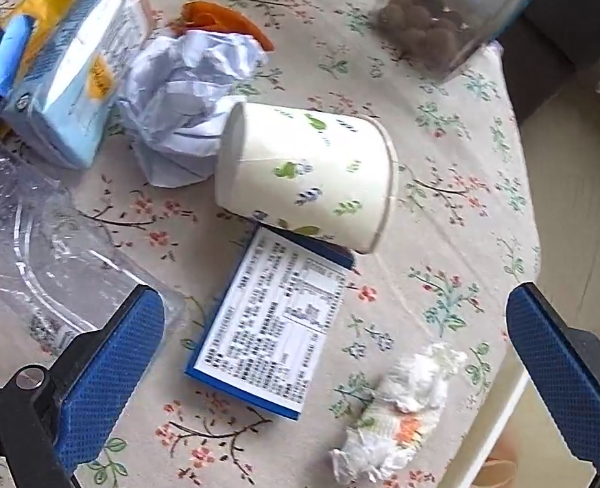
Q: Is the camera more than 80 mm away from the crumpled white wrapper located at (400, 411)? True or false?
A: true
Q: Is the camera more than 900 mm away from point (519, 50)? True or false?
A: false
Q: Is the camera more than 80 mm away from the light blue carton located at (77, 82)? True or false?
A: true
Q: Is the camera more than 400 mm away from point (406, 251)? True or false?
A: false
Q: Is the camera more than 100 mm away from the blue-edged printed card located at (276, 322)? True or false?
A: true
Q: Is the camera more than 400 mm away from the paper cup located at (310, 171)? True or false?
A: false
